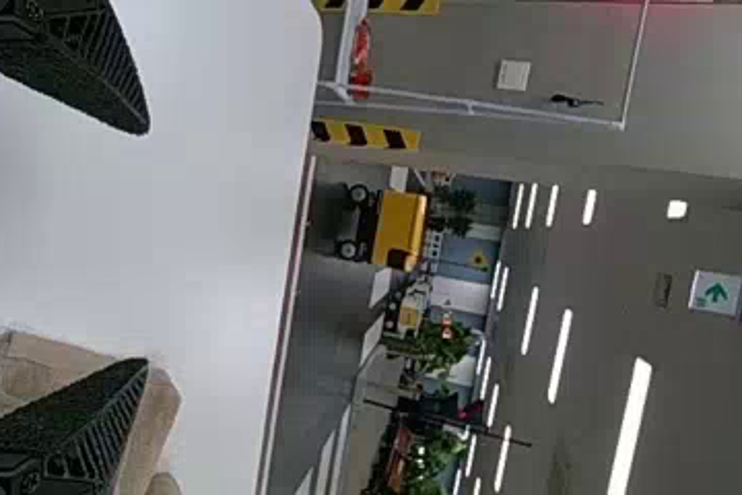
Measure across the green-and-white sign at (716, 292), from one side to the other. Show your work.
Physical size ≈ 22.6 cm
Opposite edges: (714, 312), (719, 273)
Apparent size = √((719 − 714)² + (312 − 273)²) = 39 px
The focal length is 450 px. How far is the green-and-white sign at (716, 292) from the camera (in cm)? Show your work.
Distance from the camera = focal length × physical size ÷ apparent size = 450 × 22.6 ÷ 39 = 260.8 cm
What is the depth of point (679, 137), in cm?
179.3
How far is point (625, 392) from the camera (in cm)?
381.8
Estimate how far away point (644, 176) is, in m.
1.959
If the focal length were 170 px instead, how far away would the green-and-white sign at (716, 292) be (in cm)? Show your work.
Distance from the camera = focal length × physical size ÷ apparent size = 170 × 22.6 ÷ 39 = 98.5 cm
